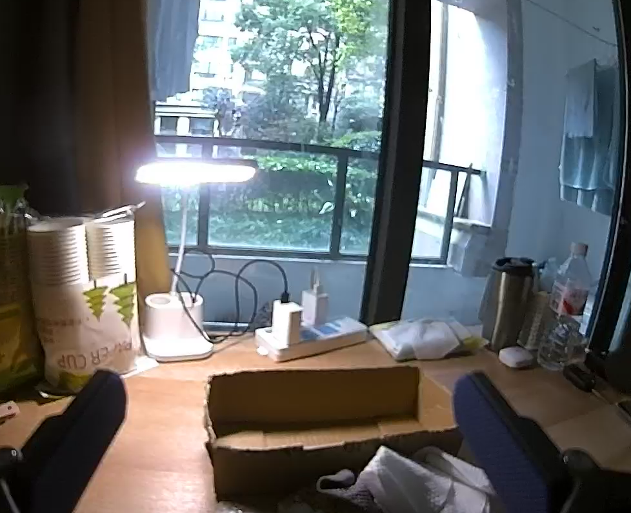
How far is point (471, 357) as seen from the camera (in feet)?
2.16

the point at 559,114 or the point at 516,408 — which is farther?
the point at 559,114

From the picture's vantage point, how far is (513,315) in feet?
2.18

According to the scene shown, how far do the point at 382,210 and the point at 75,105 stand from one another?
59.7 centimetres

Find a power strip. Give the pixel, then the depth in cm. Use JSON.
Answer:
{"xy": [315, 338], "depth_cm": 63.6}

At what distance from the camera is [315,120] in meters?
0.94

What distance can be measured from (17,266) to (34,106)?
0.25 m

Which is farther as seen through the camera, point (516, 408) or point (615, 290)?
point (615, 290)

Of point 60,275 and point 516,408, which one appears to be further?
point 516,408

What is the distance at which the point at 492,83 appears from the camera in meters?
2.17

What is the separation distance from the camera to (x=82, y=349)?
1.341 feet

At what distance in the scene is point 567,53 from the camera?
1.60m

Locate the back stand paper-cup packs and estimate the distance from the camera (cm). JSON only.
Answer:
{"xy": [77, 299], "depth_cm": 39.6}

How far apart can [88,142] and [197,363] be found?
366 millimetres

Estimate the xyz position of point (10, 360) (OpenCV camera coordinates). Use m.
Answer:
(-0.369, 0.127, 0.363)

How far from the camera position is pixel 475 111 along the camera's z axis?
2344 millimetres

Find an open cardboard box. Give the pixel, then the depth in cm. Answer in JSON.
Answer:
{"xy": [315, 402], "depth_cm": 44.6}

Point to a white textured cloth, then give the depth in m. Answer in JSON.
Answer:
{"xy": [431, 493], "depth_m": 0.280}

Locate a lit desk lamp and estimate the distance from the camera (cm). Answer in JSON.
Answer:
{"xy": [173, 331], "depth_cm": 57.3}

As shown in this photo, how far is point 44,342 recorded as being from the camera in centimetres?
38.7

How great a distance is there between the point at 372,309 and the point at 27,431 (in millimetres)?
675

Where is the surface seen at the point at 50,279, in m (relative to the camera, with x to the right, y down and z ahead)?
(-0.299, 0.025, 0.375)
